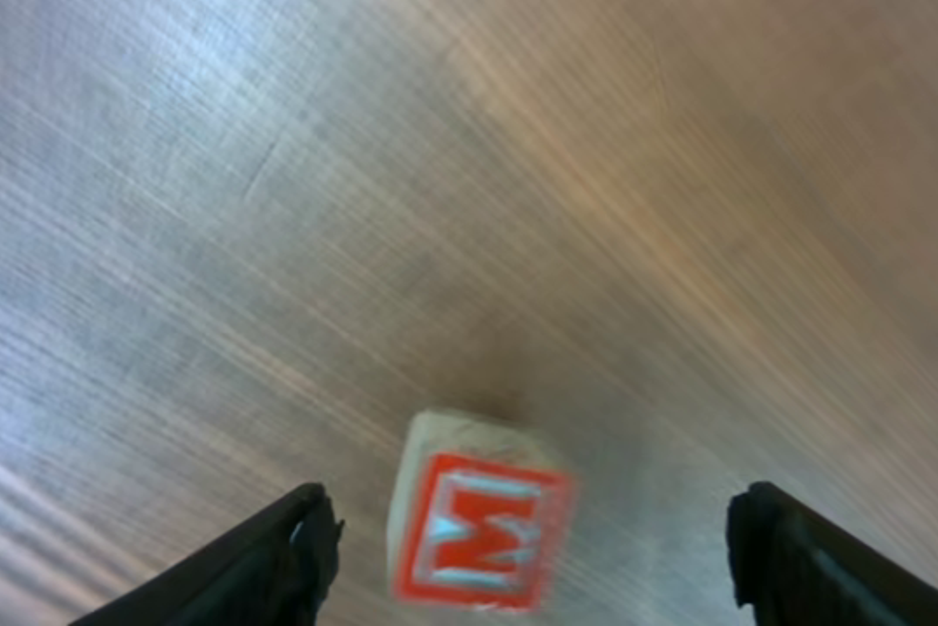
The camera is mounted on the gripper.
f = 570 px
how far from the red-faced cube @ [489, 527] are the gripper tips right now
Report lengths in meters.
about 0.024 m

